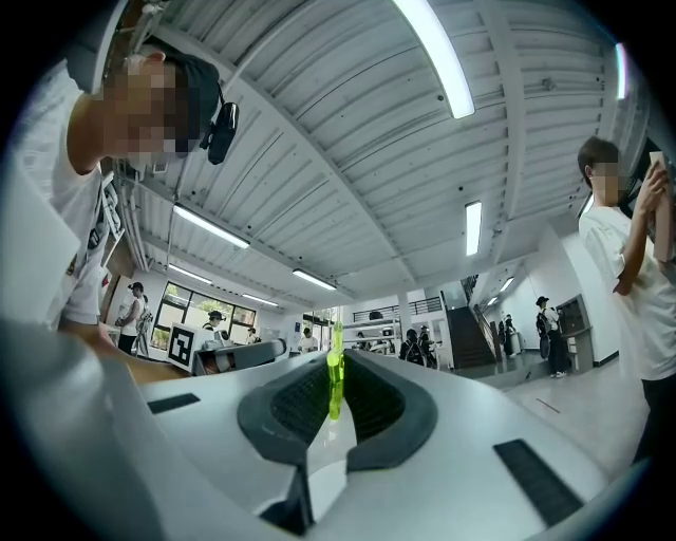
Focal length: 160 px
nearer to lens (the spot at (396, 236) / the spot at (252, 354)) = spot at (252, 354)
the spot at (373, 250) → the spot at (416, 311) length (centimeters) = 733
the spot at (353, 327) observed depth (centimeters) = 454
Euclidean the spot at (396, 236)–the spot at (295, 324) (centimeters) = 589
